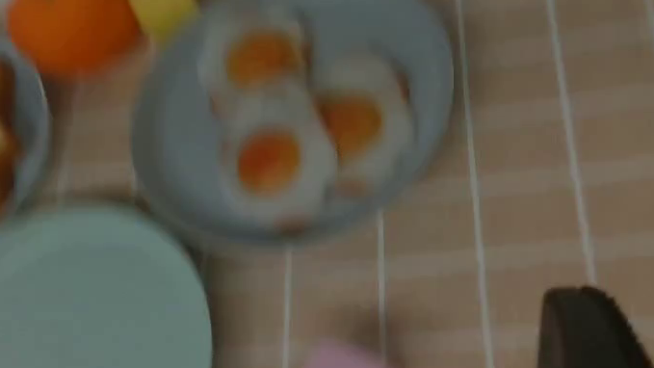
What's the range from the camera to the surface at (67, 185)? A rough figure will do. I'd estimate 21 in.
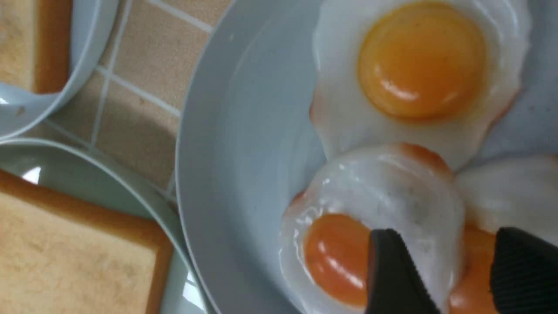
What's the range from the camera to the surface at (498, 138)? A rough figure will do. I'd estimate 5 in.
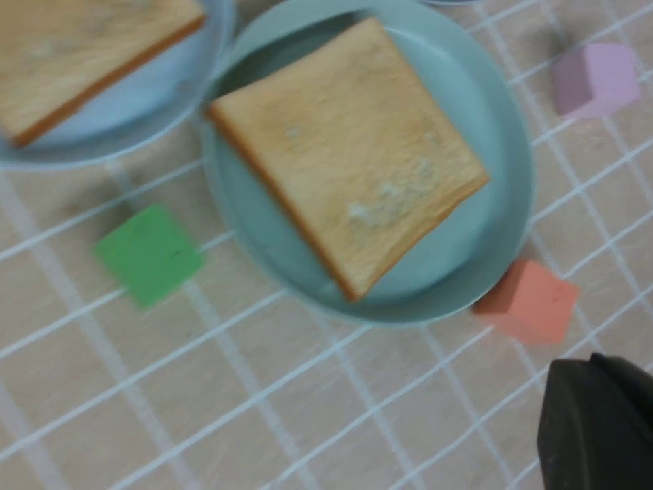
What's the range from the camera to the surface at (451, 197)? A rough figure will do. I'd estimate 13 in.
